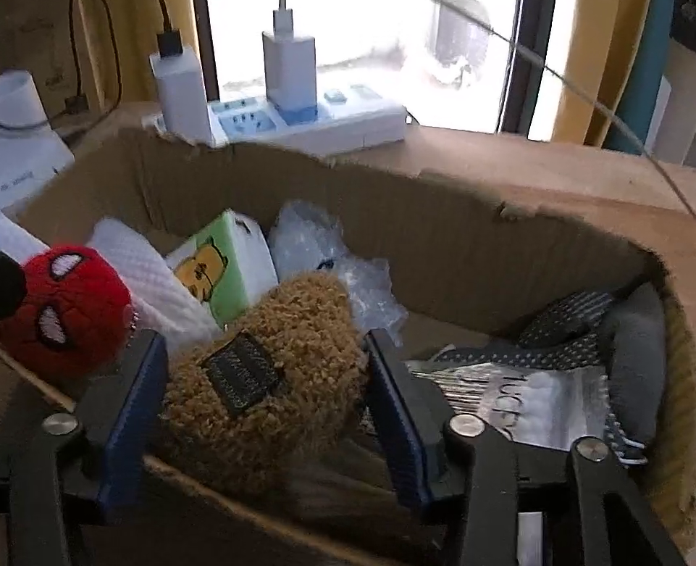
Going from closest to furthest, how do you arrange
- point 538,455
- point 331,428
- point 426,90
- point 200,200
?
point 538,455, point 331,428, point 200,200, point 426,90

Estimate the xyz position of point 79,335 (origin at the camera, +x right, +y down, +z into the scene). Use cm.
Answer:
(-8.3, 1.9, 12.2)

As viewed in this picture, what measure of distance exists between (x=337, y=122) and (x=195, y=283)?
18.3 centimetres

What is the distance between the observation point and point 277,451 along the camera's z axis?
0.329ft

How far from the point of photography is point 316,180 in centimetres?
18.1

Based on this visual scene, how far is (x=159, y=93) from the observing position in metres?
0.221

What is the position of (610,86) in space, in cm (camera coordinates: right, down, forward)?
(56.3, -36.6, 73.8)

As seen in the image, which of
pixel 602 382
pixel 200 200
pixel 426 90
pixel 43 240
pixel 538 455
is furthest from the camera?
pixel 426 90

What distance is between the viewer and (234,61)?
66.59 inches

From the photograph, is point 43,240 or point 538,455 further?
point 43,240

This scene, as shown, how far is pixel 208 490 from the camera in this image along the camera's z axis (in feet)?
0.302

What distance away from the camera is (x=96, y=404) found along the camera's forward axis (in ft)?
0.265

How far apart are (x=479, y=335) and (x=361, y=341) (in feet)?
0.337

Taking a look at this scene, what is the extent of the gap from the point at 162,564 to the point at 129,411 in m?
0.094

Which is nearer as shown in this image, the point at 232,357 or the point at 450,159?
the point at 232,357

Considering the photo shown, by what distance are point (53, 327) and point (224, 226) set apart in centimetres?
7.1

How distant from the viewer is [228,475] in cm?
9.9

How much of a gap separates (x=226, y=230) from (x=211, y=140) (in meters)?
0.128

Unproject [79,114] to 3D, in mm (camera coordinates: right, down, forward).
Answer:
(-240, -150, 329)

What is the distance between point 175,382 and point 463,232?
0.396 ft

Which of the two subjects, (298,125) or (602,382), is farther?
(298,125)

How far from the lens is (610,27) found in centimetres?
62.8

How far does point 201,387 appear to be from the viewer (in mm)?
108
